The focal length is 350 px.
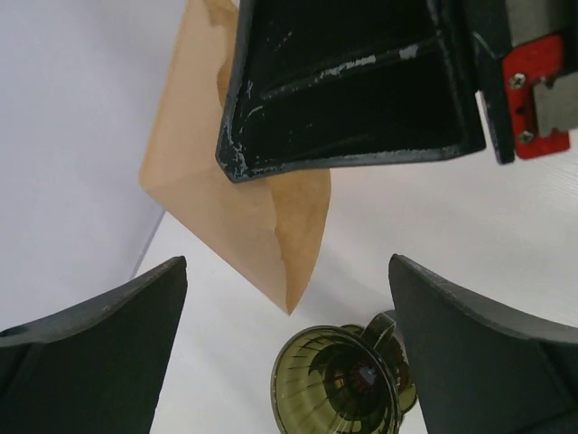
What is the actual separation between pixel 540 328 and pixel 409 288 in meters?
0.052

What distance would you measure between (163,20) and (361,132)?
58.1cm

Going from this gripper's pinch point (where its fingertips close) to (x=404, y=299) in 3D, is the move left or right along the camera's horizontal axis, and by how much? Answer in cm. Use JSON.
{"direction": "right", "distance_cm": 4.3}

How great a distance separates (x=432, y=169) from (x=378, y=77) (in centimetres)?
39.3

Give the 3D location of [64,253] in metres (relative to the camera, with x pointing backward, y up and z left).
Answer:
(-0.633, -0.061, 0.412)

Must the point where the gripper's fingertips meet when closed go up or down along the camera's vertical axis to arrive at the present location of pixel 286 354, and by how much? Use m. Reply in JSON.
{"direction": "down", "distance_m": 0.094}

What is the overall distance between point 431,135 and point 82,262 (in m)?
0.737

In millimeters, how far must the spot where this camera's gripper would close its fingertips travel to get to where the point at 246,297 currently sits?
441

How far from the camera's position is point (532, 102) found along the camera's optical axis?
0.062 m

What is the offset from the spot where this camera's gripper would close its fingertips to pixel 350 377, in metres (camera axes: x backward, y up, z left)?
(-0.178, -0.129, -0.057)

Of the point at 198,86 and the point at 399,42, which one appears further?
the point at 198,86

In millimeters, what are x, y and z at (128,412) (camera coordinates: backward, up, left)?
(-94, -52, 44)

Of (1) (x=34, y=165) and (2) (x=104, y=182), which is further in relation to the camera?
(2) (x=104, y=182)

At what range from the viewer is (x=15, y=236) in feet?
1.834

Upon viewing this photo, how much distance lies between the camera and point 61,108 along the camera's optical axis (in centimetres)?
51.1

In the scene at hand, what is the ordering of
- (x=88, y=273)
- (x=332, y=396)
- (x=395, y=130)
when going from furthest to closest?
(x=88, y=273), (x=332, y=396), (x=395, y=130)

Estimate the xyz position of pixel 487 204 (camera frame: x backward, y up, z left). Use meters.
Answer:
(-0.404, 0.017, -0.225)

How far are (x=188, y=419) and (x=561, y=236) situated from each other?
0.613 meters

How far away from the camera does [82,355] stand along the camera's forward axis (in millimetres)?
73

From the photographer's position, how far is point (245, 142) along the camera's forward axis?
114mm

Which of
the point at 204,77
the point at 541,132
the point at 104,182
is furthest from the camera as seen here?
the point at 104,182

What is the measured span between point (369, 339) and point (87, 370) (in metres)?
0.233

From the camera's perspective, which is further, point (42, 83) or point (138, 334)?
point (42, 83)

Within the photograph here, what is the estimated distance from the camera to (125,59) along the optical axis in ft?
1.766

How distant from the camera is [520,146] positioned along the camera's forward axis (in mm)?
67

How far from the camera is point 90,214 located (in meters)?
0.631

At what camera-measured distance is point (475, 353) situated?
0.259ft
